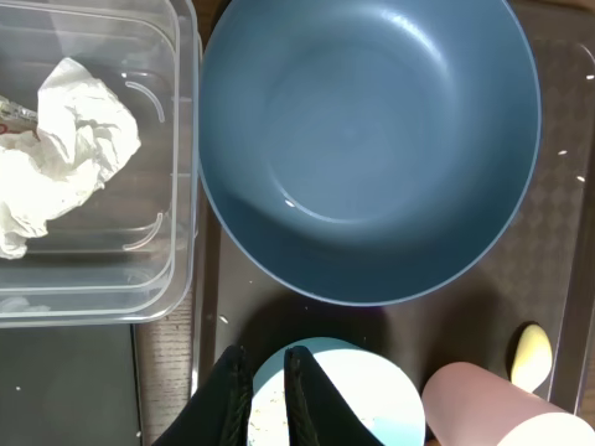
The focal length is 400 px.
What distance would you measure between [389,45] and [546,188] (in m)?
0.16

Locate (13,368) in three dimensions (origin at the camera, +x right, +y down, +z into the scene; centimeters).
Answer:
(-17.8, 9.1, 23.5)

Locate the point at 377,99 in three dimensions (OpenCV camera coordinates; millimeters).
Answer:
(52, -81, 271)

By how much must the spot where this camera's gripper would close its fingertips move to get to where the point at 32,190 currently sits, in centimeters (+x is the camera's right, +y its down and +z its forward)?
(-11.3, -4.9, 8.1)

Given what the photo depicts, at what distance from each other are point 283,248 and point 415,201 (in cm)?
10.3

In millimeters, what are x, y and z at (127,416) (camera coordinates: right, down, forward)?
(-113, 129, 257)

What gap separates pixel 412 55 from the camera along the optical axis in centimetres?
26.9

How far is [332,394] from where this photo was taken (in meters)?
0.07

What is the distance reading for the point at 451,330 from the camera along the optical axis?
0.31 meters

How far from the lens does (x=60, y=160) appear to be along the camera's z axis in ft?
0.59

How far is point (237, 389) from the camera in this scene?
0.230 ft

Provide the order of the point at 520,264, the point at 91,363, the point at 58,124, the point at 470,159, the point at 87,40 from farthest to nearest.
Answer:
the point at 520,264
the point at 470,159
the point at 91,363
the point at 87,40
the point at 58,124

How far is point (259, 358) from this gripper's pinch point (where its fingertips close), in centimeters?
19.1

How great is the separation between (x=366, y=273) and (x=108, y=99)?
7.10 inches

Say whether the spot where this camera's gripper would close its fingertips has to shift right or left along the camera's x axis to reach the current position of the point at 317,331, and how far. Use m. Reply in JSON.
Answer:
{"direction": "right", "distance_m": 0.023}

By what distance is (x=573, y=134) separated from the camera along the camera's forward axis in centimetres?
31.2

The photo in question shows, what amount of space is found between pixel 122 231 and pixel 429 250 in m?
0.19

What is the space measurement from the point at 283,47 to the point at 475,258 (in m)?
0.17

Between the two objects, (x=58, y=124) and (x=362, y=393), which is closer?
(x=58, y=124)

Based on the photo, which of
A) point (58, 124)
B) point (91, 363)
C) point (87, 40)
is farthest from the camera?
point (91, 363)

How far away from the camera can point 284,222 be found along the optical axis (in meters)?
0.26

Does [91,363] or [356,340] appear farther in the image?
[356,340]

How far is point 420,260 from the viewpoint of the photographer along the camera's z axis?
26.0 cm

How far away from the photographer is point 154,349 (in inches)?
10.10

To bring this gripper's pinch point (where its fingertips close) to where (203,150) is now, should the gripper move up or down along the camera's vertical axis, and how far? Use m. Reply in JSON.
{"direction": "up", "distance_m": 0.072}

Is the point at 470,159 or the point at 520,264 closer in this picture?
the point at 470,159

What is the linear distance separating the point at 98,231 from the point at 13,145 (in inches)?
2.99
